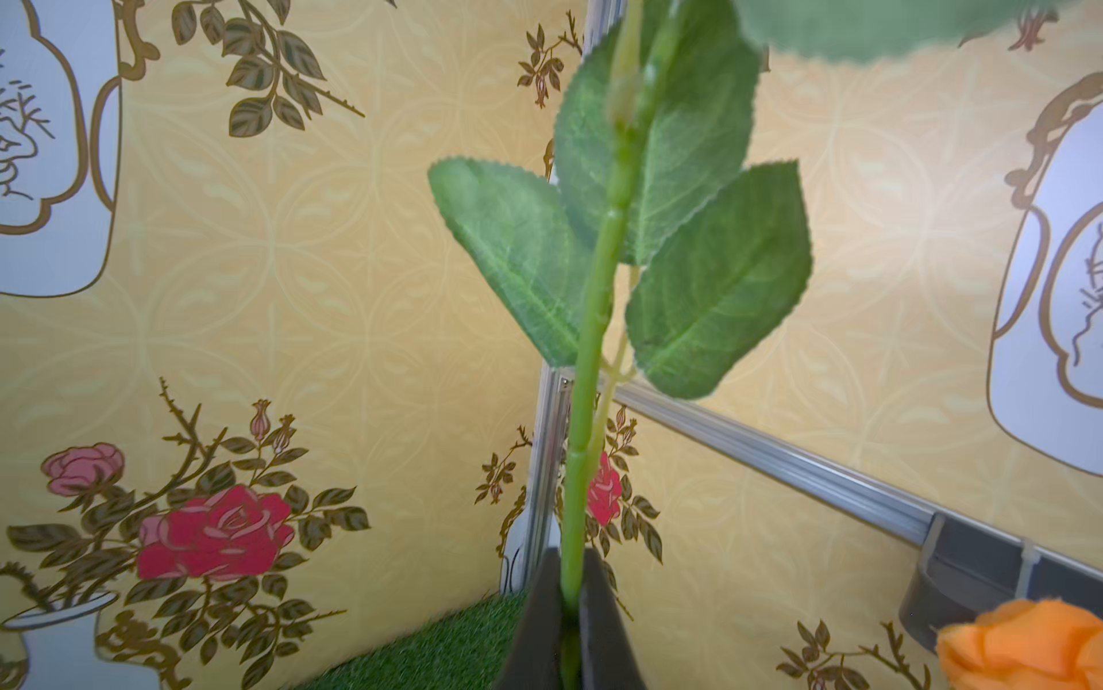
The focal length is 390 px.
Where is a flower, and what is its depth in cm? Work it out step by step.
Position in the image: (220, 537)
Endpoints: (215, 494), (215, 579)
Apparent span = 579 - 494 = 85 px
Real span: about 9.2 cm
Distance from the camera = focal length * real span / apparent span = 390 * 9.2 / 85 = 42.2 cm
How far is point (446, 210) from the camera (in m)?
0.09
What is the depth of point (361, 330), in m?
0.46
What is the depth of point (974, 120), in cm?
31.8
